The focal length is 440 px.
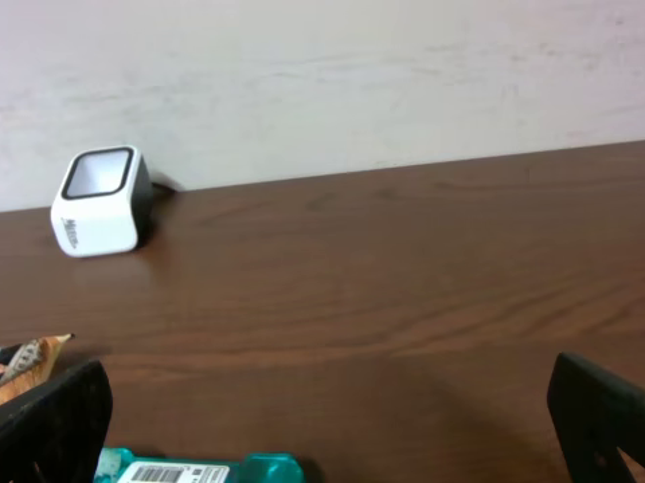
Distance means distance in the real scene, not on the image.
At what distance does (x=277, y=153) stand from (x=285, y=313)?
285 millimetres

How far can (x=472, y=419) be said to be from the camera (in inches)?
10.58

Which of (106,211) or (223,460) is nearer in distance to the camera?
(223,460)

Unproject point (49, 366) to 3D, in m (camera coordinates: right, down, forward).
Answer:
(-0.181, 0.083, 0.286)

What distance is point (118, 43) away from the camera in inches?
20.16

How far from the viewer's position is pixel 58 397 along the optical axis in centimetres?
7.7

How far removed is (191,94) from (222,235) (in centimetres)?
19.1

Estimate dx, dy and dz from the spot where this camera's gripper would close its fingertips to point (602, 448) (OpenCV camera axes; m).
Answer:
(0.054, 0.005, -0.012)

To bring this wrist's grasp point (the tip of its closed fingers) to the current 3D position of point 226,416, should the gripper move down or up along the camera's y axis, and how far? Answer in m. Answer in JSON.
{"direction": "down", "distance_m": 0.081}

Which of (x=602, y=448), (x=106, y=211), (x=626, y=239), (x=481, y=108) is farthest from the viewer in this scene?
(x=481, y=108)

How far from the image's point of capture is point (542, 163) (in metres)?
0.576

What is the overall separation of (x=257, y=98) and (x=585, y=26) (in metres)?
0.408

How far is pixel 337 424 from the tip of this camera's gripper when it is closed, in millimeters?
197

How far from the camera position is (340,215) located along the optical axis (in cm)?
51.0

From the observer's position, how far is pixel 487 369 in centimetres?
30.0

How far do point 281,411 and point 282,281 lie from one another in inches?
5.72

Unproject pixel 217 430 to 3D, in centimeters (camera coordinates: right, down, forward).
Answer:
(-6.8, 12.1, 28.0)

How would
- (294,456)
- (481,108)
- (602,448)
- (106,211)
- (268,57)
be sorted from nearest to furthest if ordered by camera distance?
(602,448) → (294,456) → (106,211) → (268,57) → (481,108)

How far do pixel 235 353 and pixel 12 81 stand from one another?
46.6 centimetres

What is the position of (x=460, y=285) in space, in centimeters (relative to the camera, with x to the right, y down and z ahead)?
(12.0, 3.8, 37.9)

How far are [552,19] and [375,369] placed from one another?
0.474m

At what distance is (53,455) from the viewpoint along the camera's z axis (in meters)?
0.078

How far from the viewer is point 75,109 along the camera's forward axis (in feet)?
1.803

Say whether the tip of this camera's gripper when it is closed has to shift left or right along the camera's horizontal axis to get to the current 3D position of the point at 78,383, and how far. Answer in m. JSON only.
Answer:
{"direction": "left", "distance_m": 0.046}

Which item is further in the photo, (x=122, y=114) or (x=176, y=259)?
(x=122, y=114)

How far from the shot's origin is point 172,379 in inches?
12.64

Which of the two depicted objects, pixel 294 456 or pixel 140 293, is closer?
pixel 294 456
